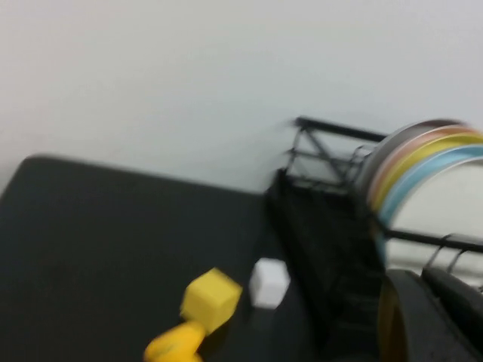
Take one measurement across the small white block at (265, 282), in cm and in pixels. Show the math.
Real size: about 4.1 cm
Endpoints: (250, 279), (287, 288)
Size in the image = sqrt((287 - 250)^2 + (288 - 279)^2) = 38 px
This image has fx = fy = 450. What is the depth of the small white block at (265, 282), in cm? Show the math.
Depth = focal length * real size / size in the image = 450 * 4.1 / 38 = 48.6 cm
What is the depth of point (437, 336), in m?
0.079
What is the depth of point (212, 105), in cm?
64.3
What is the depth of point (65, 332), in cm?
37.7
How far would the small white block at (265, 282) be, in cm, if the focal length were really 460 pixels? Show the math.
Depth = focal length * real size / size in the image = 460 * 4.1 / 38 = 49.6 cm
